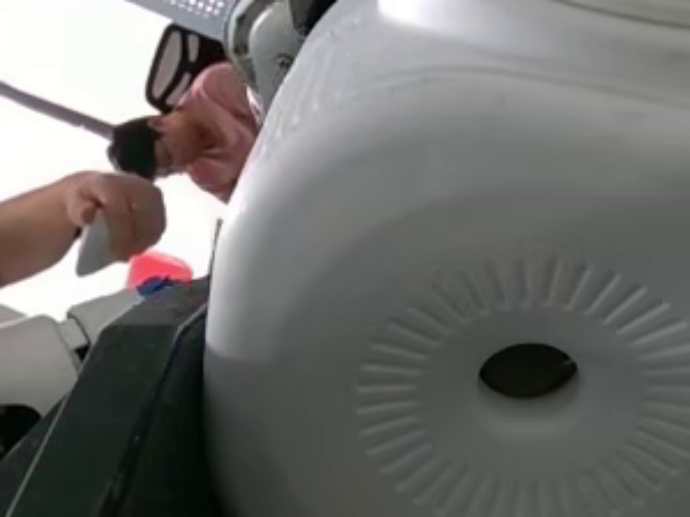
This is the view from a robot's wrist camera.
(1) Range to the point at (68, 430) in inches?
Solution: 2.8 inches.
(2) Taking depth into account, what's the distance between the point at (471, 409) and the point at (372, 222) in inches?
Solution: 0.8 inches.
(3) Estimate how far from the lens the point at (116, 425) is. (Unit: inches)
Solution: 2.8 inches.
